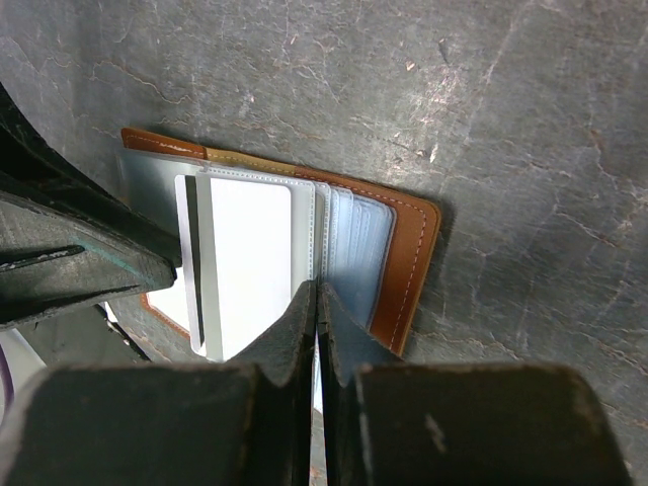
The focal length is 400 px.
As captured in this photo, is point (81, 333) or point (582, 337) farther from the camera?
point (81, 333)

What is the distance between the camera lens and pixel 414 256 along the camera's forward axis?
0.429 ft

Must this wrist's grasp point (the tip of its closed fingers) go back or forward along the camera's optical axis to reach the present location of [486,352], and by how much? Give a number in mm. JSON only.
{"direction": "back", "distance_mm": 19}

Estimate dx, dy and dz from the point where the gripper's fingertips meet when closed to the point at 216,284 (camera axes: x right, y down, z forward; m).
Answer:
(-0.043, -0.001, 0.021)

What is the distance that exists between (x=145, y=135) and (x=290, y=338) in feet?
0.465

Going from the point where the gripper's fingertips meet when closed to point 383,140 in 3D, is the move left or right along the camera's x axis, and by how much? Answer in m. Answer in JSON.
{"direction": "right", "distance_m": 0.022}

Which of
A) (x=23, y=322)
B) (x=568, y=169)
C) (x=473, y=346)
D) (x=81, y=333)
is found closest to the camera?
(x=568, y=169)

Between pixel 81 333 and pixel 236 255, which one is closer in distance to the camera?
pixel 236 255

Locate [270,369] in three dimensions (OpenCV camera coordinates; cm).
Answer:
(-0.9, 2.3, 7.3)

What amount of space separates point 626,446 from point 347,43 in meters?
0.149

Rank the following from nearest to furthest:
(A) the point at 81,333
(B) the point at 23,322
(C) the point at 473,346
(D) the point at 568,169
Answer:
(D) the point at 568,169
(C) the point at 473,346
(B) the point at 23,322
(A) the point at 81,333

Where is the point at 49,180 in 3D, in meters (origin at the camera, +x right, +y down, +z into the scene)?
(-0.118, -0.028, 0.169)

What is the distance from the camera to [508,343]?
0.126m

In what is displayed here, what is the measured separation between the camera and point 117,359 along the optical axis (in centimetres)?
27.0

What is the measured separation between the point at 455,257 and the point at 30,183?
17.5 centimetres

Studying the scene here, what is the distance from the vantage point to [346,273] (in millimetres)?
144

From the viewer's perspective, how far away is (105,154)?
0.216 metres

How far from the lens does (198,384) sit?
1.30 inches

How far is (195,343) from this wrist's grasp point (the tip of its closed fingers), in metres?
0.074

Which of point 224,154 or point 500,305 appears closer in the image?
point 500,305

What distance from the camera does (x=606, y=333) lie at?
0.110 m

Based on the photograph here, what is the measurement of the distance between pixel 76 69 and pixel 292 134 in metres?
0.144

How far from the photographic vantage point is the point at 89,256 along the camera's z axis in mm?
156

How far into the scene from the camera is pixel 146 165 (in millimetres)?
191

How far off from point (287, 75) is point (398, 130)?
0.155ft

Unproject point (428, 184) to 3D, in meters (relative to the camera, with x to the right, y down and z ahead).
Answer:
(0.034, -0.019, 0.126)
